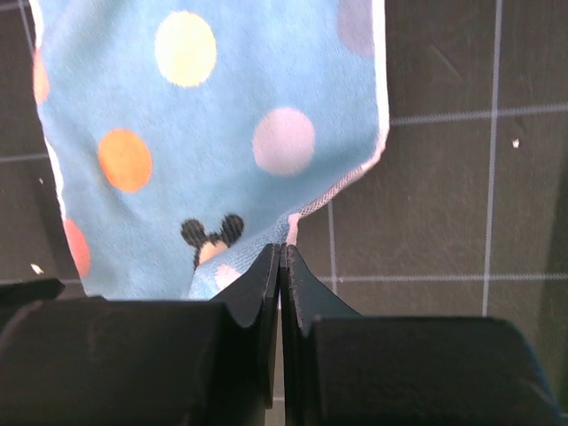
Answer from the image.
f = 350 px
For this image, is the spot at pixel x=312, y=190 less than 40 cm away from the camera? Return JSON.
Answer: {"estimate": true}
which one closer to camera, the spot at pixel x=115, y=362 or the spot at pixel x=516, y=291? Return JSON.
Answer: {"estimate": "spot at pixel x=115, y=362"}
Measure how far the spot at pixel x=193, y=173 and the spot at pixel x=327, y=123 are from each other. Give it in cm. Return JSON.
Answer: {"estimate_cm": 10.4}
delta depth the spot at pixel x=177, y=233 vs the spot at pixel x=393, y=143 (cm)? Return JSON.
Answer: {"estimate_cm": 3.9}
What distance separates the spot at pixel x=327, y=123 from the camera (cm)? Return JSON.
Answer: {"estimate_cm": 22.6}
What's the depth of the spot at pixel x=193, y=173 in this frame (cm)? Return JSON.
Answer: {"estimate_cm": 25.5}
What's the straight distance from the spot at pixel x=312, y=190 over to the spot at pixel x=177, y=233 (cm)? Return JSON.
Answer: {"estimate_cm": 11.2}
What is the Euclidean distance between the spot at pixel x=516, y=291 and the spot at pixel x=393, y=143 (cm)? Return JSON.
Answer: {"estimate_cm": 13.3}
